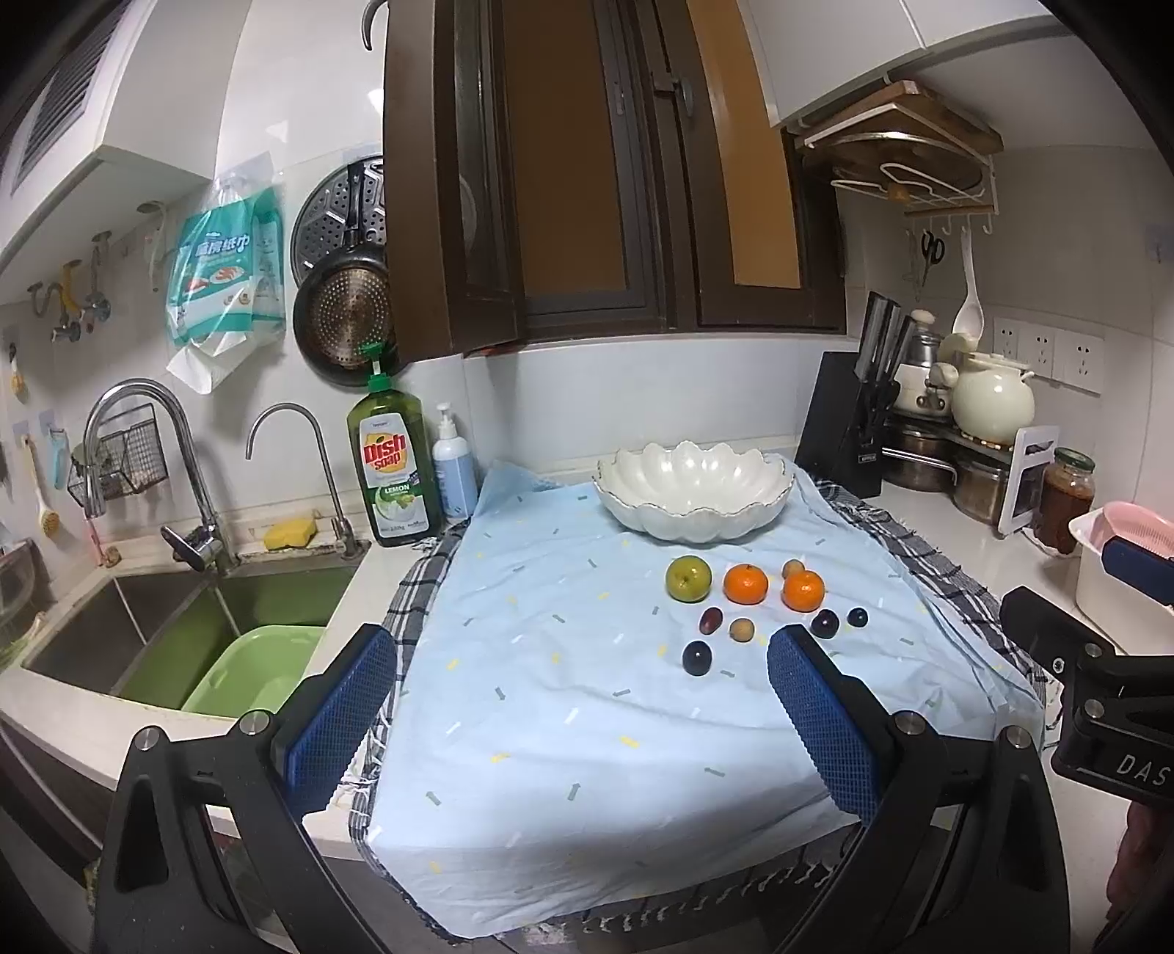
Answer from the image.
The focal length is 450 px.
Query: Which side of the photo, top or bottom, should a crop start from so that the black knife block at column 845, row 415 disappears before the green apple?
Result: top
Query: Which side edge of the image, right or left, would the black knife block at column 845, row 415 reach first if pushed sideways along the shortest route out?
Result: right
